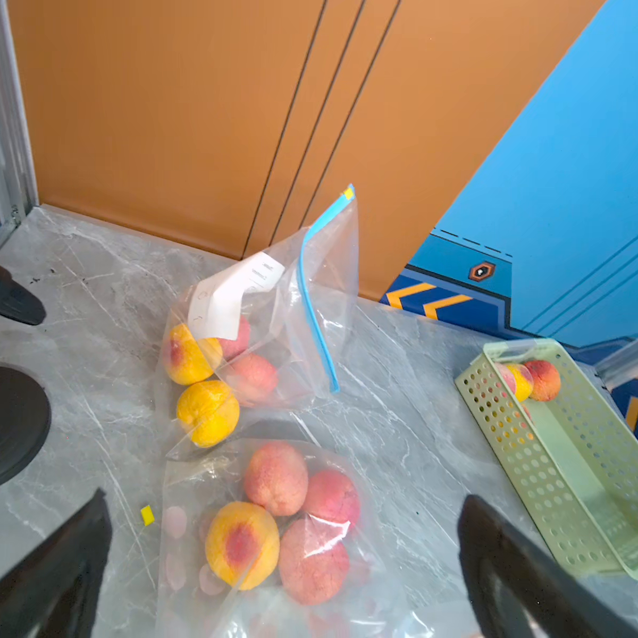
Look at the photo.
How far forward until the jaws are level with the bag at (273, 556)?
Ignoring sideways offset, the bag at (273, 556) is ahead of the fingertips along the approach axis by 5.1 inches.

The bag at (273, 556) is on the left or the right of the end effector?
Measured against the claw, the bag at (273, 556) lies left.

